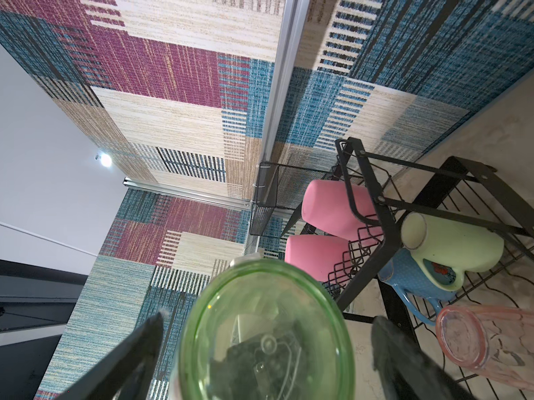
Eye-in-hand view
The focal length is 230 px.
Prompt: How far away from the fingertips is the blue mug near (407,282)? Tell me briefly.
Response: Around 37.8 cm, I'd say.

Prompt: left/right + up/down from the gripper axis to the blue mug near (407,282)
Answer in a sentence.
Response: You'd move 23.5 cm right and 19.9 cm down.

